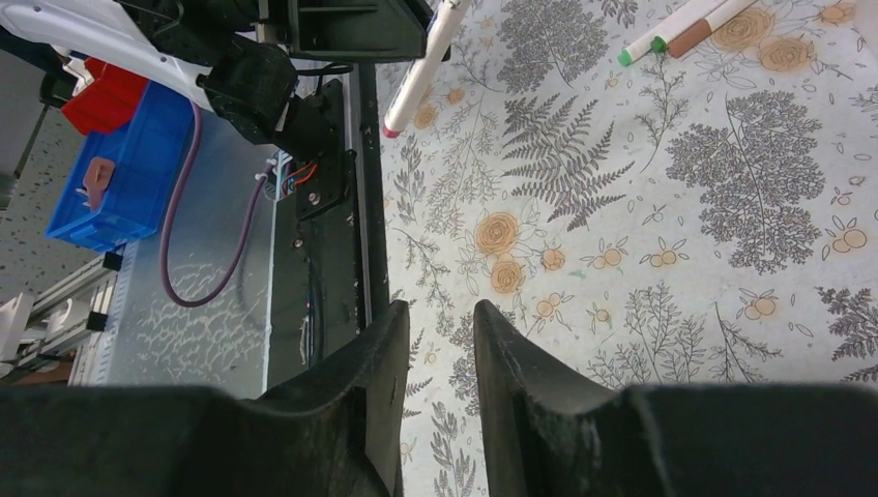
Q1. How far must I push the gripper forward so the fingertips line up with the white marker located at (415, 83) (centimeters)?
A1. 13.3 centimeters

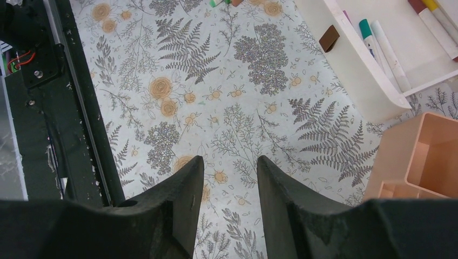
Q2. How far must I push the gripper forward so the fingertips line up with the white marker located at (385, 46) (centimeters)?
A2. 23.7 centimeters

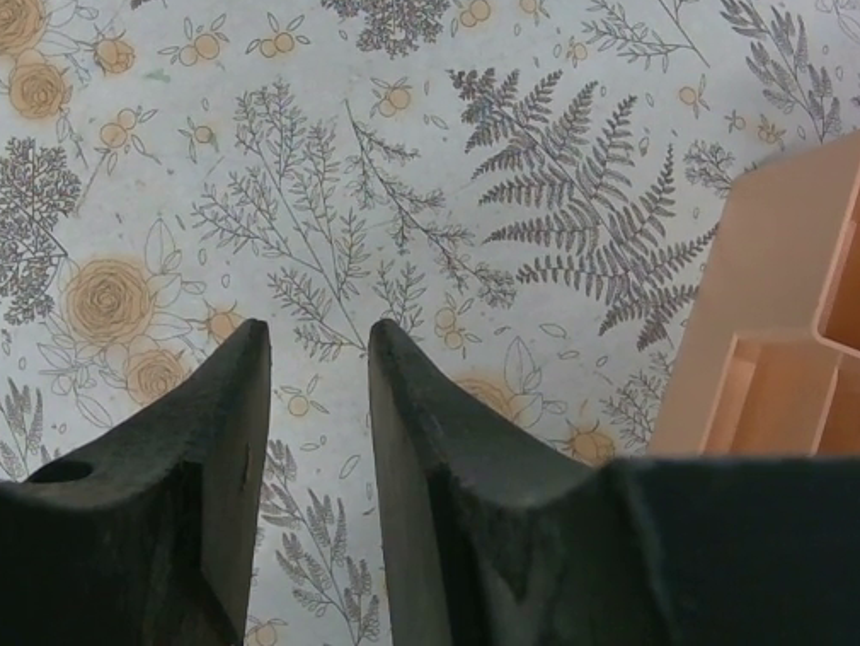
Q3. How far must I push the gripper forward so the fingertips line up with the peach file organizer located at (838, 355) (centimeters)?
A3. 5.2 centimeters

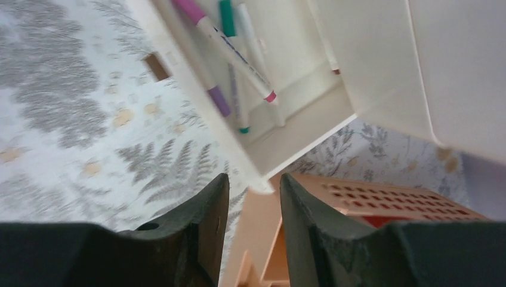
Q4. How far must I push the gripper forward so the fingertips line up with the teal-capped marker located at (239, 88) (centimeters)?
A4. 12.1 centimeters

